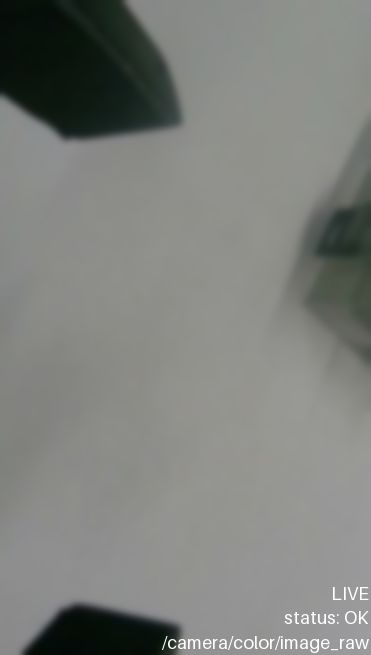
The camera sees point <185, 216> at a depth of 0.20 m.
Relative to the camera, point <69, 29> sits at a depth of 0.06 m.
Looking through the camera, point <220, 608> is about 0.22 m away.
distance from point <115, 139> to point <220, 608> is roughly 0.21 m
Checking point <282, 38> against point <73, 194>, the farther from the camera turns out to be point <282, 38>.
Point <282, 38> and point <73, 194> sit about 0.13 m from each other.
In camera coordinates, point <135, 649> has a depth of 0.08 m.
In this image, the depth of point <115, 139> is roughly 0.18 m.
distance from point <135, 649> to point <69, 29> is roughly 0.10 m
